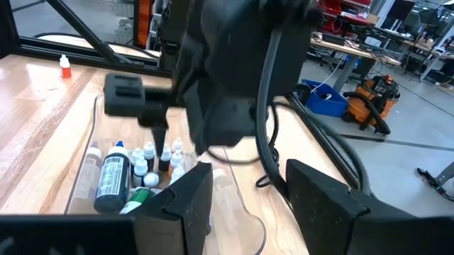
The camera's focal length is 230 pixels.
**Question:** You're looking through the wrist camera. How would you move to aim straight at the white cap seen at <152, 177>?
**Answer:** 4.5 inches to the left; 4.5 inches down.

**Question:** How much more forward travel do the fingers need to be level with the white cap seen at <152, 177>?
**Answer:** Approx. 6.7 inches.

